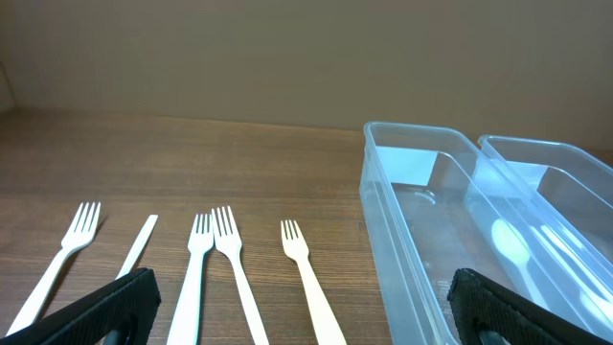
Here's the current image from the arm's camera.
If a crop mistakenly cut the white plastic fork @ 78,240 out of the photo, which half was removed, right or left? left
If the container @ 452,217 were pushed directly toward the centre of the photo, which way would it move in the image, right or left? left
Assuming grippers parked at each side edge of the image and the closer one picks things up, will the left gripper pick up the container @ 452,217? no
